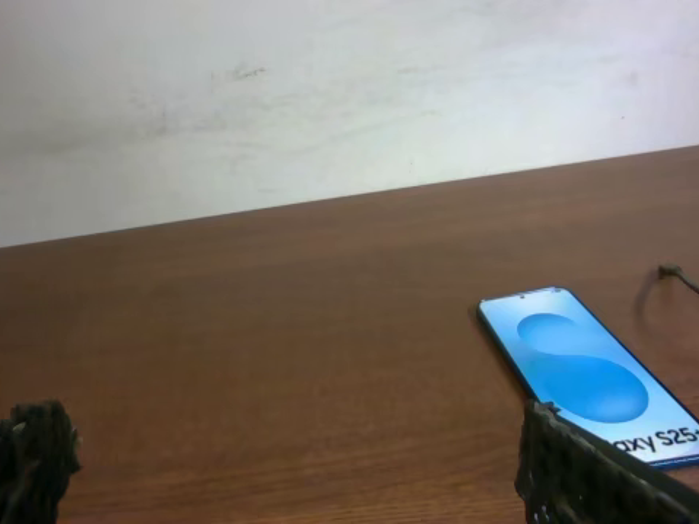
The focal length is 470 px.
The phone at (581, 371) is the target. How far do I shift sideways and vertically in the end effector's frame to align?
The in-plane displacement from the gripper axis to the phone at (581, 371) amounts to 180 mm right and 126 mm down.
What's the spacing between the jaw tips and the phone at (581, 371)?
The gap between the jaw tips and the phone at (581, 371) is about 280 mm.
